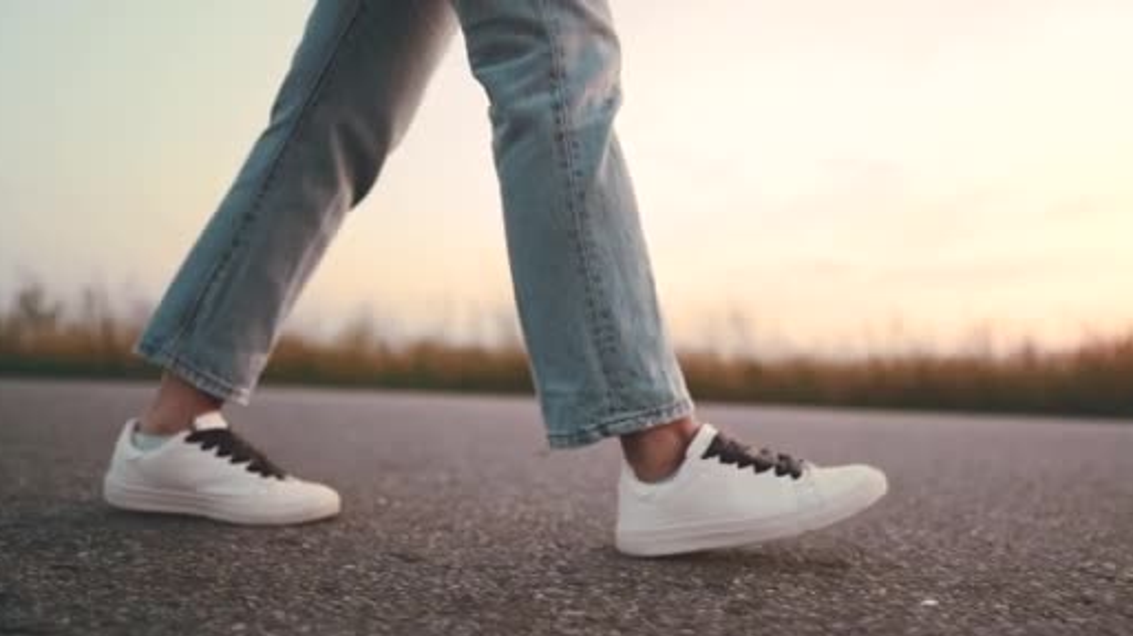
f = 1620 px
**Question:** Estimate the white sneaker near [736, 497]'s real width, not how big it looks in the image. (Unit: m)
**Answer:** roughly 0.110 m

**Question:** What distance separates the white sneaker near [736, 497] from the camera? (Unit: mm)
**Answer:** 1619 mm, roughly.

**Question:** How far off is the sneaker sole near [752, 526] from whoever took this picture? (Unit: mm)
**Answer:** The sneaker sole near [752, 526] sits about 1619 mm away.

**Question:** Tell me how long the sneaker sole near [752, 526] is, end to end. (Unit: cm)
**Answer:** 27.2 cm, roughly.

